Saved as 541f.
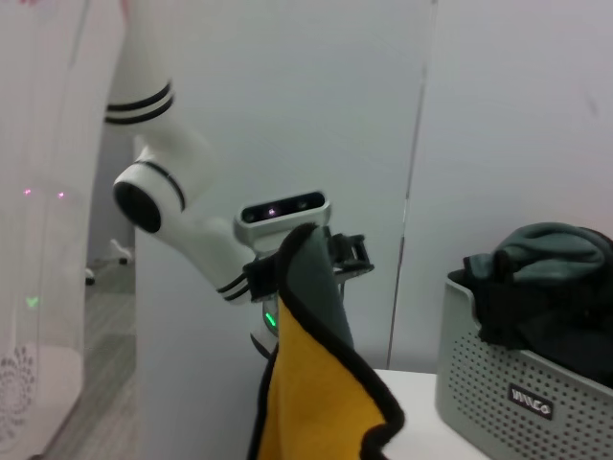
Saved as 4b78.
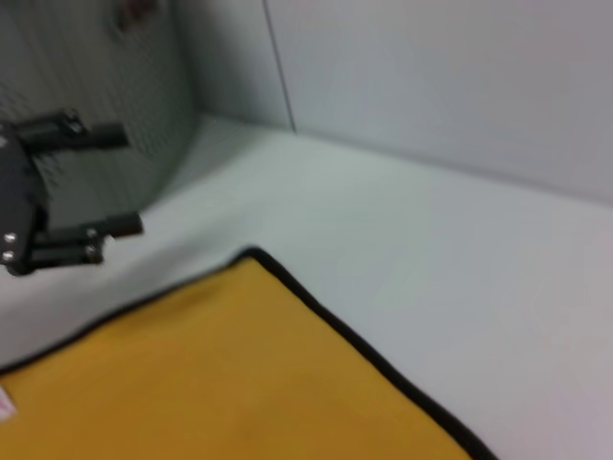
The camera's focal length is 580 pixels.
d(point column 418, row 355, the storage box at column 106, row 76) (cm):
32
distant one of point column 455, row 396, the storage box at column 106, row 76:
storage box at column 106, row 76
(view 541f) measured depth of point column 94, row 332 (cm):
224
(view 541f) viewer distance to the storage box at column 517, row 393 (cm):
64
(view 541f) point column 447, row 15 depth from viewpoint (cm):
76
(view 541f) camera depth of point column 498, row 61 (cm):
77
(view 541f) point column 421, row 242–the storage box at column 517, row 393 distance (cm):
28
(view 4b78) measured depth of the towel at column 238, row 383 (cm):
32
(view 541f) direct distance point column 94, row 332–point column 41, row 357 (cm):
210
